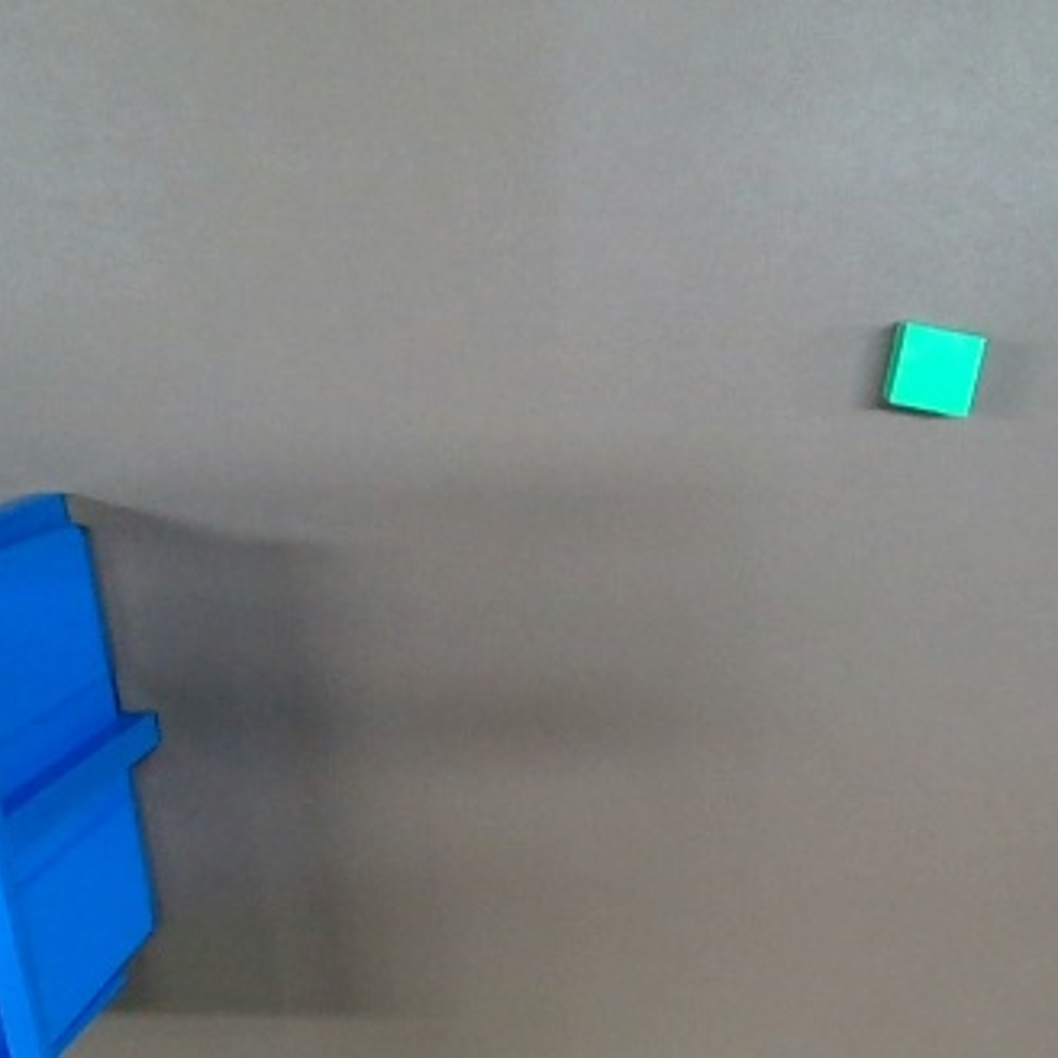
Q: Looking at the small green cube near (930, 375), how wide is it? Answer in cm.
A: around 3.9 centimetres
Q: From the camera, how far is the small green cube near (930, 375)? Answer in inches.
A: around 21.5 inches
